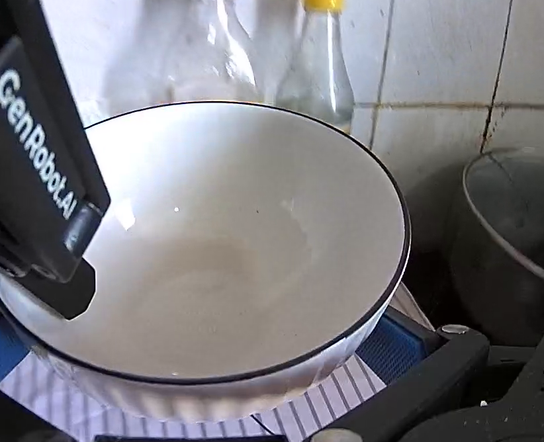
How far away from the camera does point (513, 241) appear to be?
13.64 inches

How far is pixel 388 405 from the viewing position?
0.07 metres

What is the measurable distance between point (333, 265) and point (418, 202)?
438 mm

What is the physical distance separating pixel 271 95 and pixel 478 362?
0.34 m

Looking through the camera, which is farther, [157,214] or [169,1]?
[169,1]

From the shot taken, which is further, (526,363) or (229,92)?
(229,92)

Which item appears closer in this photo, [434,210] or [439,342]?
[439,342]

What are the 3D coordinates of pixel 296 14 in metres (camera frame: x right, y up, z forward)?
(0.024, 0.170, 0.382)

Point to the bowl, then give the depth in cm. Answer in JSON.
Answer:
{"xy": [223, 254], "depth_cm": 14.9}

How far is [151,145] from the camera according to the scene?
0.504ft

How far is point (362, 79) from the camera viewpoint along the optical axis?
436 millimetres

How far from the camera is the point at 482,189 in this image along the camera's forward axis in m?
0.40

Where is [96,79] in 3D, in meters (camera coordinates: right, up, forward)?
(-0.138, 0.113, 0.362)

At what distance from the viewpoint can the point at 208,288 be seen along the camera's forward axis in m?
0.14

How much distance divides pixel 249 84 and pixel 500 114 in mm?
323

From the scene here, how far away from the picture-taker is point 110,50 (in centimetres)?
35.3

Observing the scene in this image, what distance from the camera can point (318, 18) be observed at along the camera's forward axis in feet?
1.14

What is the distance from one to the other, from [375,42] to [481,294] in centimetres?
23.6
